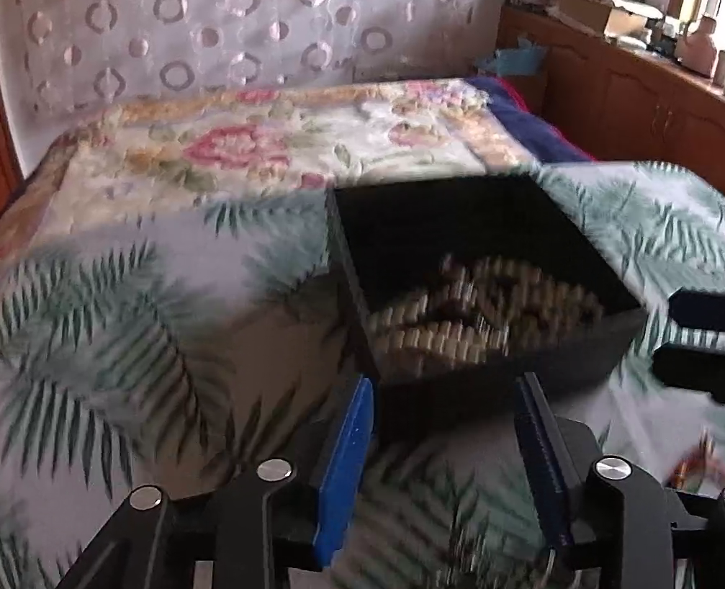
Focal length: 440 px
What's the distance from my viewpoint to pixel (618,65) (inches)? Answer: 50.5 inches
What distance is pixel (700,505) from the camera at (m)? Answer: 0.059 metres
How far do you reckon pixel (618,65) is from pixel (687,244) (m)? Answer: 1.435 metres
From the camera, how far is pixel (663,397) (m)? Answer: 0.197 metres
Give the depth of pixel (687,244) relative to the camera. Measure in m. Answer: 0.298 metres
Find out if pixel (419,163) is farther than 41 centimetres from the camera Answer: yes
